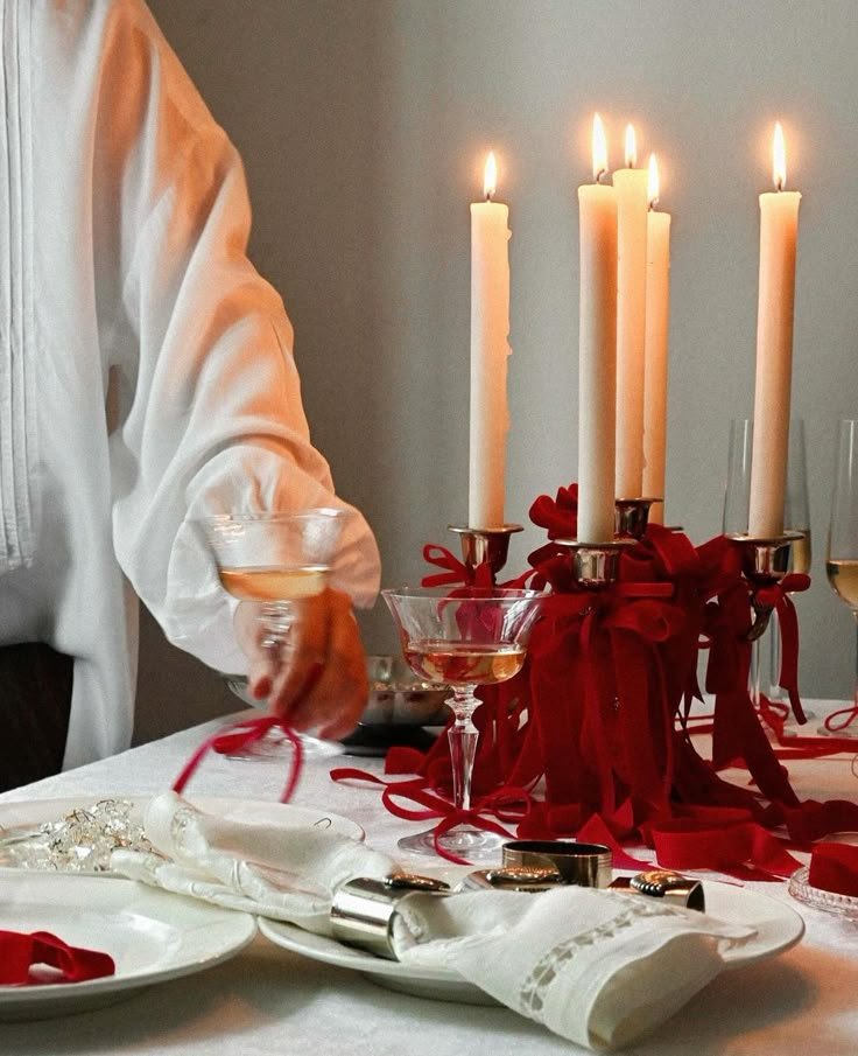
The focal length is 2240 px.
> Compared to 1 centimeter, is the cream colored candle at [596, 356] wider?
yes
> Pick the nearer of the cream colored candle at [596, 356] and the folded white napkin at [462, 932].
The nearer one is the folded white napkin.
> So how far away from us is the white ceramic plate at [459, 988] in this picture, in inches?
Estimated at 42.1 inches.
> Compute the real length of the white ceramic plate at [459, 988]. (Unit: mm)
Roughly 257 millimeters at its longest.
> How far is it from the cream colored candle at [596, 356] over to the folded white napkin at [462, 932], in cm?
I get 44.8 centimeters.
